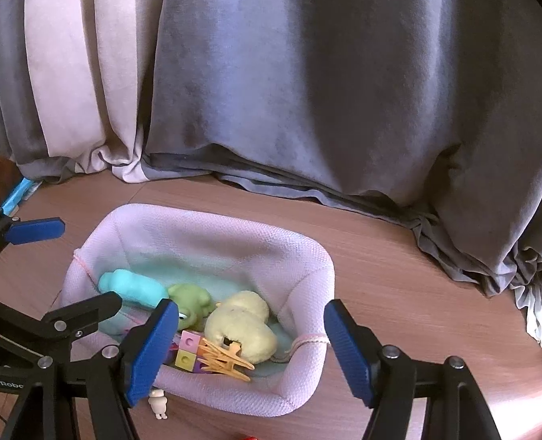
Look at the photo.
**Question:** Depth reading at the spot at pixel column 61, row 172? [cm] A rough figure will do. Spell it out.
**Answer:** Forty-three centimetres.

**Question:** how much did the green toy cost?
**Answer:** I can't tell its price from the photo.

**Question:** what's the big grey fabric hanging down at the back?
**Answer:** It's a curtain.

**Question:** I'd like to know the distance between the spot near column 398, row 295 and the small white figurine near column 157, row 402. [cm] A rough figure will do. Spell it out.
**Answer:** Thirty-three centimetres.

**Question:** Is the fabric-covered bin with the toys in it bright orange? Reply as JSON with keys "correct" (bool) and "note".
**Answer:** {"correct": false, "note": "The bin is pale pink/lavender, not bright orange."}

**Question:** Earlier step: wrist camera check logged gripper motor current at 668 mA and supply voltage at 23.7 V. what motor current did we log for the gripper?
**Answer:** 668 mA

